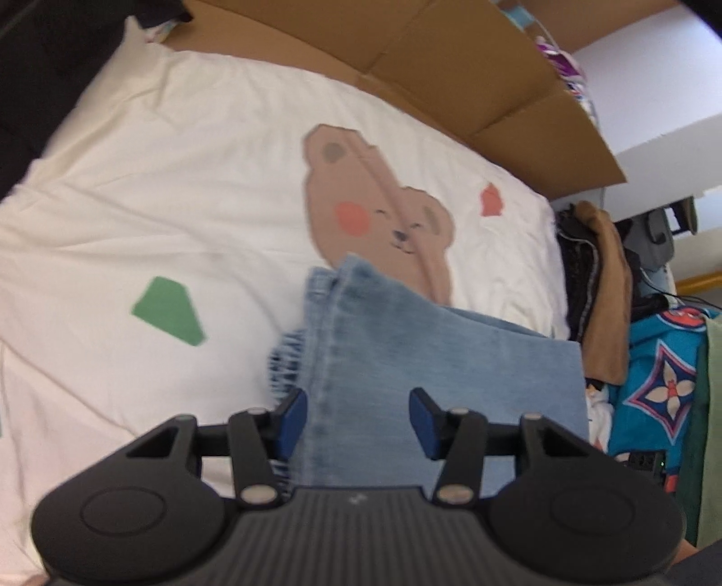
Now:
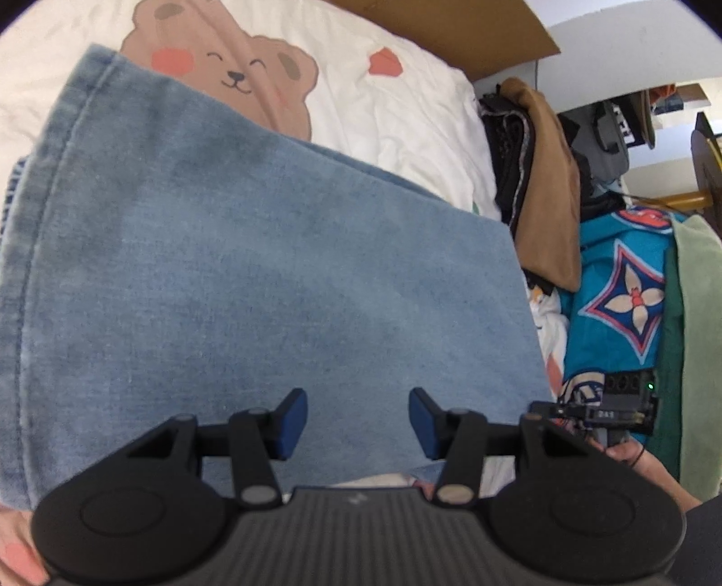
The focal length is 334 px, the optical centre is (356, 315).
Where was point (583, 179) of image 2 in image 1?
[634, 279]
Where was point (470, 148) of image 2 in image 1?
[549, 272]
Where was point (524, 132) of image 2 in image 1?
[594, 262]
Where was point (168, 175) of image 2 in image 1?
[388, 350]
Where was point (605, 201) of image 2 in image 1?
[652, 302]
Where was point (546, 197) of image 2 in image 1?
[606, 316]
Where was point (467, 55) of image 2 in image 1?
[549, 180]
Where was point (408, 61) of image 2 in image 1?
[506, 194]
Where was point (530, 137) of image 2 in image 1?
[598, 266]
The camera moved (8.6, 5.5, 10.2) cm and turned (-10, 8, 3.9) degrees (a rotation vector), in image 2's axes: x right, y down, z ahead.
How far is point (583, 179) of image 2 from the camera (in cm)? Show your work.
In image 1: (634, 279)
Lens distortion: too large to triangulate
Depth ≈ 62.5 cm
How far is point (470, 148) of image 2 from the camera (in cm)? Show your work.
In image 1: (549, 272)
Lens distortion: too large to triangulate
Depth ≈ 40.3 cm
